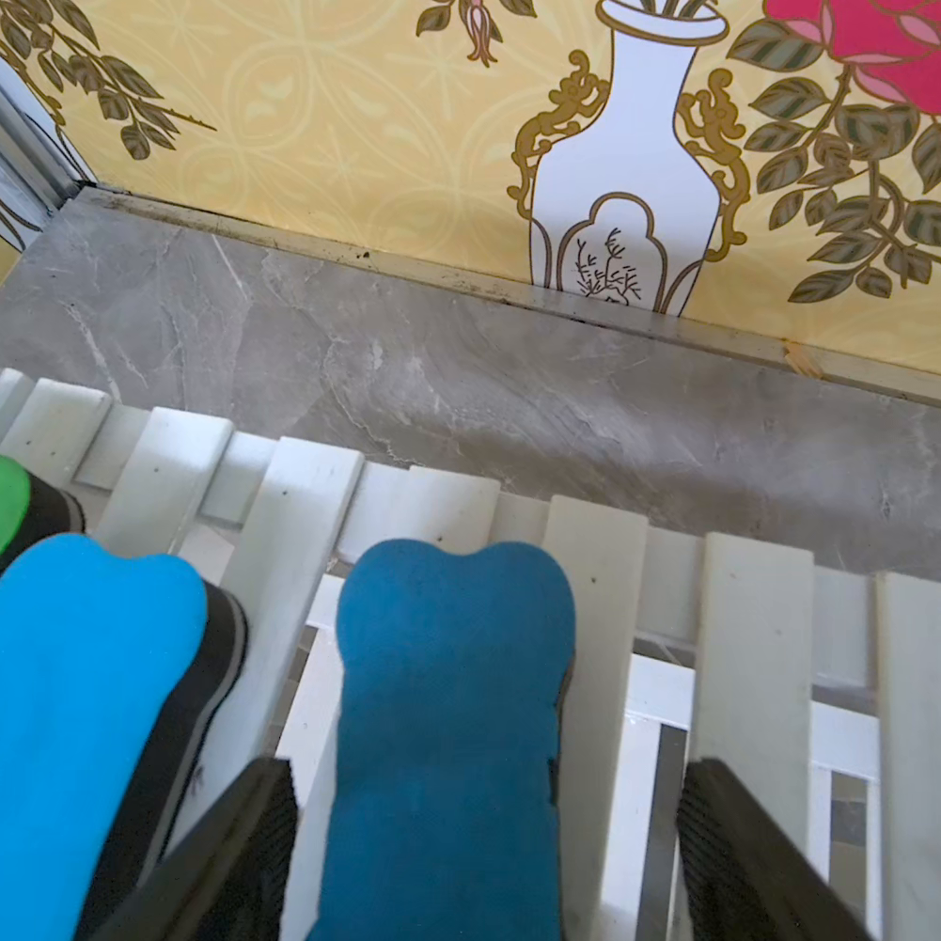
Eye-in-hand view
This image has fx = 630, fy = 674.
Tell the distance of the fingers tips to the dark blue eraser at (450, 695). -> 0.014 m
